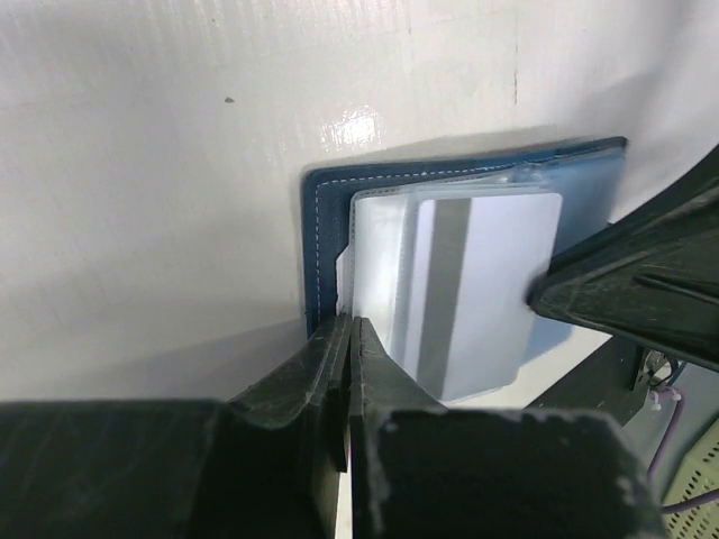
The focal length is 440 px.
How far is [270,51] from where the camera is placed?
0.108 m

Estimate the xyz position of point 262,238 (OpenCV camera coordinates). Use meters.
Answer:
(-0.029, -0.010, 0.126)

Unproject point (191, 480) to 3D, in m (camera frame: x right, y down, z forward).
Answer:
(-0.012, 0.014, 0.030)

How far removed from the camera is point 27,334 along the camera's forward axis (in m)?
0.101

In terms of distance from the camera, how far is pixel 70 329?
0.346 ft

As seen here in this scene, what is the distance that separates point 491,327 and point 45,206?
143mm

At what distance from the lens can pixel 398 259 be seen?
0.143 meters

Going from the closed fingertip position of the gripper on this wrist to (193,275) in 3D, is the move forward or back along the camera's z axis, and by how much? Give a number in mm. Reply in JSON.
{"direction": "back", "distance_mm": 31}

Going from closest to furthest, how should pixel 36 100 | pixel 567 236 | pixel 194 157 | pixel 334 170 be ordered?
pixel 36 100 → pixel 194 157 → pixel 334 170 → pixel 567 236

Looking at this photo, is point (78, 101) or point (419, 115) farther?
point (419, 115)

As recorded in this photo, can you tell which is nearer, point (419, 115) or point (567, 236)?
point (419, 115)

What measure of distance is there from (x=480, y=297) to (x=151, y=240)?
10.8 centimetres

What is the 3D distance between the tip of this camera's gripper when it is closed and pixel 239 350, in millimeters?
37

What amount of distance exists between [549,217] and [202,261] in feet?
0.381

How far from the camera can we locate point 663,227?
15.0 cm

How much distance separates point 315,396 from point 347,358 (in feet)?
0.086

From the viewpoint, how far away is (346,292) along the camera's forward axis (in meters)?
0.146

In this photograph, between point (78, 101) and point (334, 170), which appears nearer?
point (78, 101)

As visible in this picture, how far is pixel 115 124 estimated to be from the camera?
0.095 meters

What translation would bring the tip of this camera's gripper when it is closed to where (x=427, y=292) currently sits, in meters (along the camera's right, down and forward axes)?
(0.026, -0.010, 0.001)

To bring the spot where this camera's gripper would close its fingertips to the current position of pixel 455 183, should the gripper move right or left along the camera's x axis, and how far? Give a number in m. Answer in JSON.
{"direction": "right", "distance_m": 0.035}

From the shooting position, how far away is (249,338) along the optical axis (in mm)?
137

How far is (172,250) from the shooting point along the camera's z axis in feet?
0.370

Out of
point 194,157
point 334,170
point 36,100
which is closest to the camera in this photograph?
point 36,100

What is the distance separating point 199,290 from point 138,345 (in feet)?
0.070

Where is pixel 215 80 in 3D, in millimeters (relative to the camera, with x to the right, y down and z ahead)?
(-35, -46, 104)

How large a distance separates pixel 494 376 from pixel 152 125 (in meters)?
0.153
